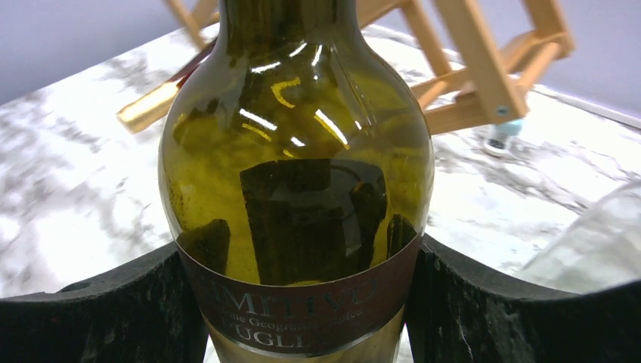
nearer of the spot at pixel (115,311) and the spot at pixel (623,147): the spot at pixel (115,311)
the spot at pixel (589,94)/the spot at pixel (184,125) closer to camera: the spot at pixel (184,125)
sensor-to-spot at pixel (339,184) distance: 6.6 centimetres
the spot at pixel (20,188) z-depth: 35.0 centimetres
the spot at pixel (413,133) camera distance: 7.6 centimetres
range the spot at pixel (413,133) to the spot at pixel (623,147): 51.8 centimetres
